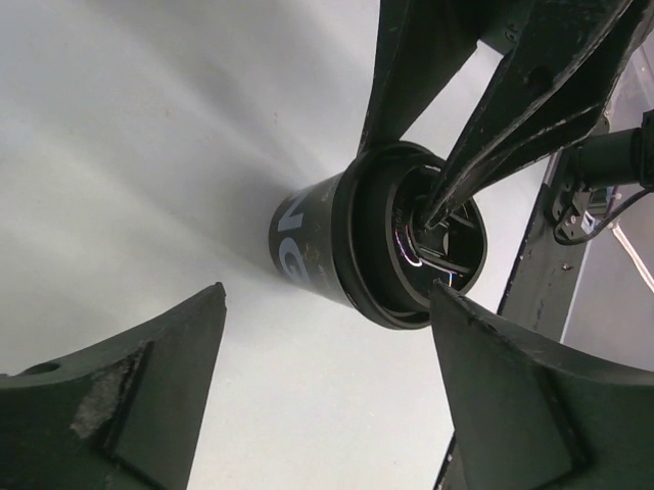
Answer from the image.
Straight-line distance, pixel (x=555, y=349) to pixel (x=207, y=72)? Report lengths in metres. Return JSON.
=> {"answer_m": 0.227}
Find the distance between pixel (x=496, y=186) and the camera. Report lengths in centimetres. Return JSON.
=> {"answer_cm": 39.9}
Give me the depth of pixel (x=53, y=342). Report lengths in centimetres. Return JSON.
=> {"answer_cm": 18.7}
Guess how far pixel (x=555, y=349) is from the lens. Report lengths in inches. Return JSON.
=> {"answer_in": 3.4}
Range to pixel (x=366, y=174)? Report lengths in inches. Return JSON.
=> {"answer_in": 7.0}
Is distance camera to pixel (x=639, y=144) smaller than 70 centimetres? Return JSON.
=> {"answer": true}
